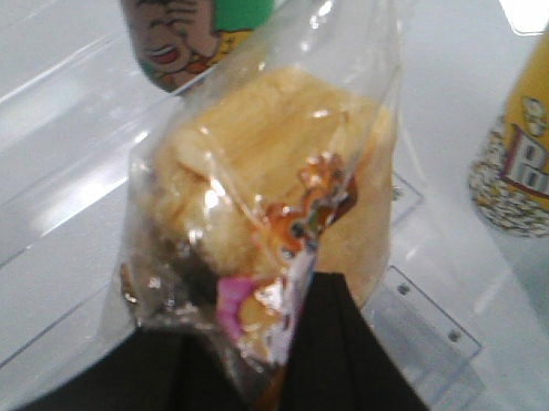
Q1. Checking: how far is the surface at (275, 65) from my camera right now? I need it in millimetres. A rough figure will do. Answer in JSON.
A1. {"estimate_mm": 136}

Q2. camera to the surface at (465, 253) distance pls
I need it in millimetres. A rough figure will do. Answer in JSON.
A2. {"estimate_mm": 417}

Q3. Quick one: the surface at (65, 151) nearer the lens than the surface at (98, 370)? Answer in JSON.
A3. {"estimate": false}

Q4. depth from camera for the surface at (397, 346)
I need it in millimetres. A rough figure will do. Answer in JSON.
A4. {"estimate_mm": 385}

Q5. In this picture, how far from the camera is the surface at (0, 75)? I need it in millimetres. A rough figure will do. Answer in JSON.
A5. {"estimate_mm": 491}

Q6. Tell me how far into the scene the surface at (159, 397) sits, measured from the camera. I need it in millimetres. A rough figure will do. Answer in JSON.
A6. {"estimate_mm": 72}

